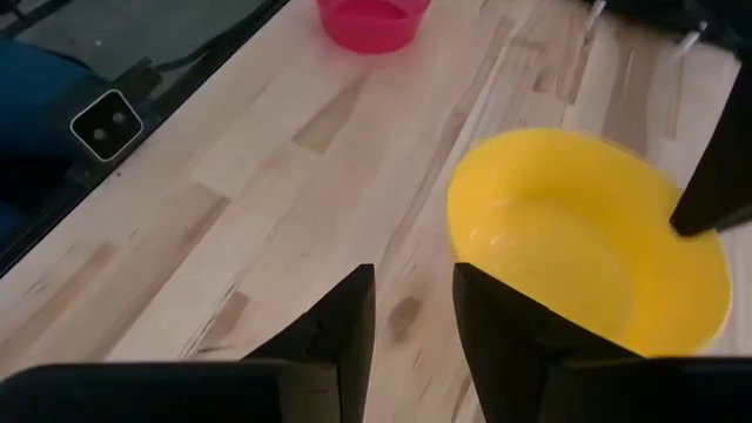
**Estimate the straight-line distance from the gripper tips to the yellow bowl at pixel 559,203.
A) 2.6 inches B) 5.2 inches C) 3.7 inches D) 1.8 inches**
B) 5.2 inches

